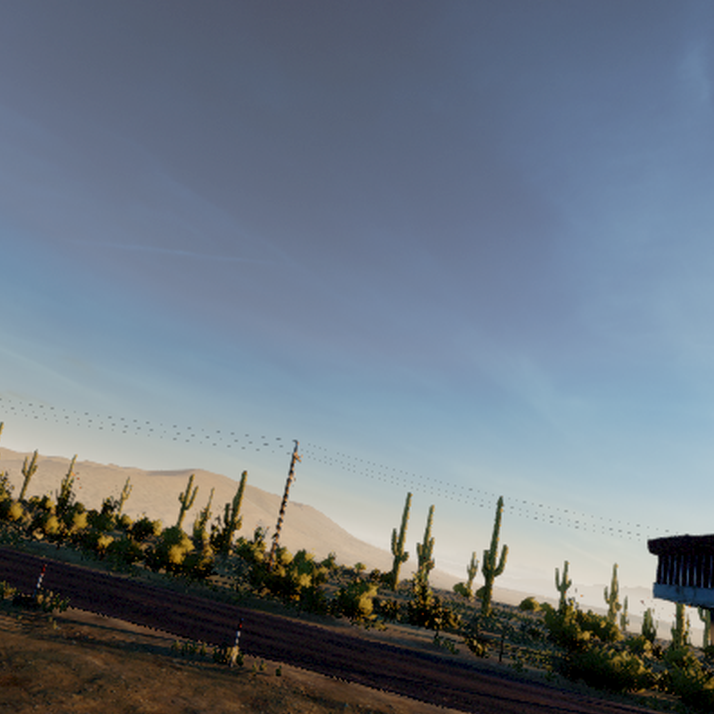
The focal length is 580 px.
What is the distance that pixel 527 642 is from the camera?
35.8 m

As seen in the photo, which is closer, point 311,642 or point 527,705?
point 527,705

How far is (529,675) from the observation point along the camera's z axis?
24.1m

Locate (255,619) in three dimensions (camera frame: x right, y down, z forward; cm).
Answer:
(-414, 1055, 2173)

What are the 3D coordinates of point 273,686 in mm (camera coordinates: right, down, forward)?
(-2081, 8025, 13151)

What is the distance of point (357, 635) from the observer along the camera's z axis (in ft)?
79.8

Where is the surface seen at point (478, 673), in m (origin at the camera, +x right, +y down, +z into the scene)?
(4.43, 12.08, 21.45)

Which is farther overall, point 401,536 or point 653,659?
point 401,536

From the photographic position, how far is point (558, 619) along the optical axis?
1841 inches

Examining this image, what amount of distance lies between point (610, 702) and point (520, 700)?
6175 millimetres

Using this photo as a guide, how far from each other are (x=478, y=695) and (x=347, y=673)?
4387 mm

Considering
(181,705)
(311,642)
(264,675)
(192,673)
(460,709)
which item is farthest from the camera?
(311,642)

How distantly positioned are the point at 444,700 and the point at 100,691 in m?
9.61

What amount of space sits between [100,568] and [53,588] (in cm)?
913

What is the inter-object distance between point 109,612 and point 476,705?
1123 cm

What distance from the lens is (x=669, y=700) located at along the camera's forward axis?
1006 inches

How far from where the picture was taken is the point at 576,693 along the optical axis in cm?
2217

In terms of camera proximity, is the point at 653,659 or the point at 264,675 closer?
the point at 264,675

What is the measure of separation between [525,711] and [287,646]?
7.29 metres

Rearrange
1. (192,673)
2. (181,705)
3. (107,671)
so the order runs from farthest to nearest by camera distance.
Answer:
1. (192,673)
2. (107,671)
3. (181,705)

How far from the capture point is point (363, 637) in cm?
2420

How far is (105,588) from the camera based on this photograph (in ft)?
67.9

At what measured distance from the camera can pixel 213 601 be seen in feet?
79.1
